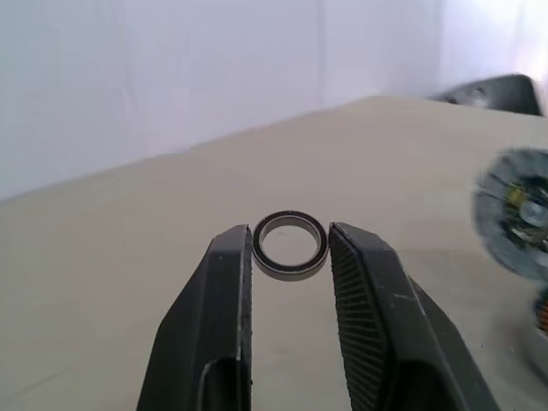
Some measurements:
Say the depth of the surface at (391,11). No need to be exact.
84cm.
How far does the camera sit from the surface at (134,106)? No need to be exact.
58cm.
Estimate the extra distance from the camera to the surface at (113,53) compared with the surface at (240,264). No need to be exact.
46cm.
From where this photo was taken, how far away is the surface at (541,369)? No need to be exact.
23cm.
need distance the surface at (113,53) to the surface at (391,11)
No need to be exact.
59cm.
